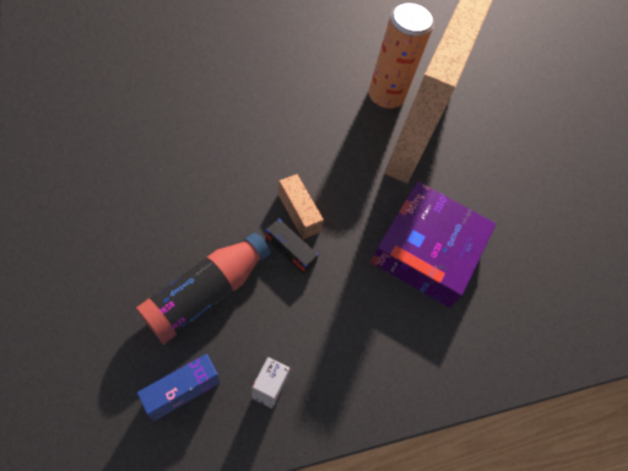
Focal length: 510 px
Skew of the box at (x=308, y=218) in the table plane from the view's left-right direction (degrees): 63
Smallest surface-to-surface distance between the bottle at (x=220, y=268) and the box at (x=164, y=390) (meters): 0.035
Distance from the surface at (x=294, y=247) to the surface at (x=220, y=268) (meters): 0.090
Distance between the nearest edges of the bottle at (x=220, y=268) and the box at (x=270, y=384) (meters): 0.083
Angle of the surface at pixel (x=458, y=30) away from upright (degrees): 90
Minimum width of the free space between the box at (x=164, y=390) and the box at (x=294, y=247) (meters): 0.141
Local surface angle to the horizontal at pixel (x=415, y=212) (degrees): 0
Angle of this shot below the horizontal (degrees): 62
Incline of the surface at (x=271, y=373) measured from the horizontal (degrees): 0
